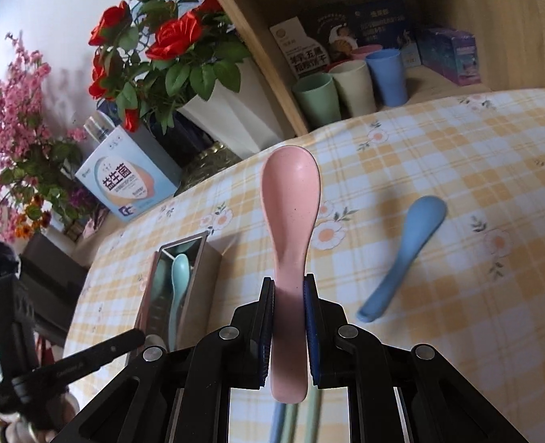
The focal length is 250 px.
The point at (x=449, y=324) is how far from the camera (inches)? 5.5 inches.
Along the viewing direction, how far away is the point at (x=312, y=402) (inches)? 6.1 inches.
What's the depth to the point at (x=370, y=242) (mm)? 225 millimetres.
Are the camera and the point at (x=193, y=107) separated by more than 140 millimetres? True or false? True.
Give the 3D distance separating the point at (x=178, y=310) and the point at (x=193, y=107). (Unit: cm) 29.6 centimetres.
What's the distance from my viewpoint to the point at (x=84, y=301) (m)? 0.472 metres.
